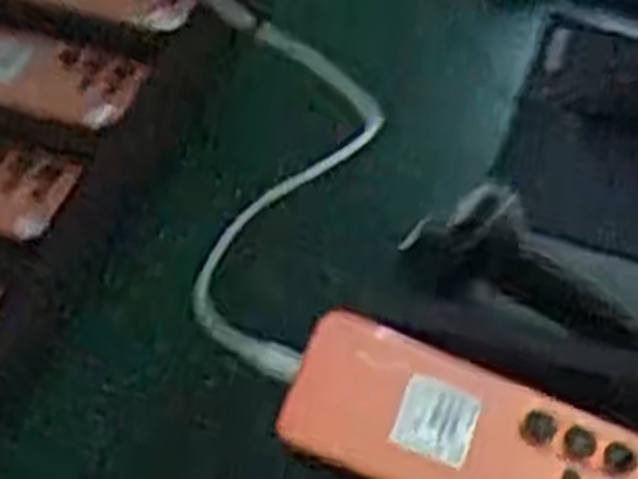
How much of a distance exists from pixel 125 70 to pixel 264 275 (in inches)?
7.21

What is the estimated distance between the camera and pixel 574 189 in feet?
3.397

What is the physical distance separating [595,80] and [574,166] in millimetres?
96

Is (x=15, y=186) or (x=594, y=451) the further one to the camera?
(x=15, y=186)

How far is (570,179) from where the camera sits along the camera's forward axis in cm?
102.9

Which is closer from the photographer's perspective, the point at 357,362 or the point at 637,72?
the point at 357,362

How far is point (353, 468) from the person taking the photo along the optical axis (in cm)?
55.7

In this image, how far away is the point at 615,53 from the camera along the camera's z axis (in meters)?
0.945

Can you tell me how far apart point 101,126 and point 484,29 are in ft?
1.071

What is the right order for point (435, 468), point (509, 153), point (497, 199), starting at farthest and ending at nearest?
point (509, 153) > point (497, 199) > point (435, 468)

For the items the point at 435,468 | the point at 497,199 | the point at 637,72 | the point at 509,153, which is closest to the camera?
the point at 435,468

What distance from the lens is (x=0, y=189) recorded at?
79.9cm

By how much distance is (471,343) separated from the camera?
787 millimetres

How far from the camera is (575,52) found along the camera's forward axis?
0.954m

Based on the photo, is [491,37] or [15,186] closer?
[15,186]

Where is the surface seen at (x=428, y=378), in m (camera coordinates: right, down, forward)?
(0.051, 0.064, 0.585)

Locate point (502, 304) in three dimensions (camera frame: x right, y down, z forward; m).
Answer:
(0.111, 0.039, 0.765)

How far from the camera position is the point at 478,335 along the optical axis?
780mm

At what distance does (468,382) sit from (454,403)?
1.5 cm

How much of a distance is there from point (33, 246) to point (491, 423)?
1.103ft

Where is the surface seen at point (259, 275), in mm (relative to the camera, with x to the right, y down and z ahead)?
(-37, 23, 792)

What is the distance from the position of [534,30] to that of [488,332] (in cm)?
29.2

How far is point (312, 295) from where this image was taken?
0.777 meters
